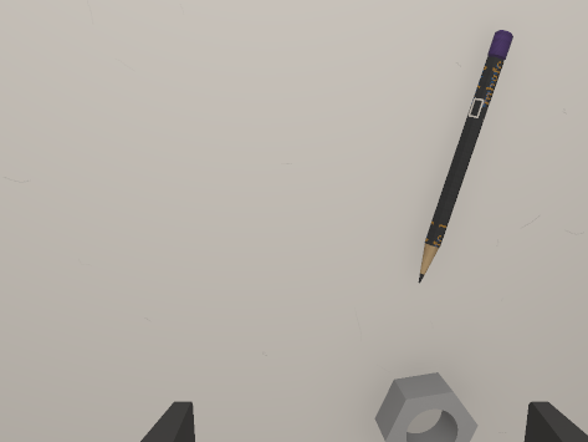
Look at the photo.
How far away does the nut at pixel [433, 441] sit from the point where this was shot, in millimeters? 252 millimeters
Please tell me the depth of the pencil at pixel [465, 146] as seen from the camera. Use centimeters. 23.1 centimeters
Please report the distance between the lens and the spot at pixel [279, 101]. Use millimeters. 228 millimeters
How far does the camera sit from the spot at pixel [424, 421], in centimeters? 26.0 centimeters
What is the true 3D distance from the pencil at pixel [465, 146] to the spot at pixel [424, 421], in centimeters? 13.6 centimeters
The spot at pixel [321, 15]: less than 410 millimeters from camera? yes
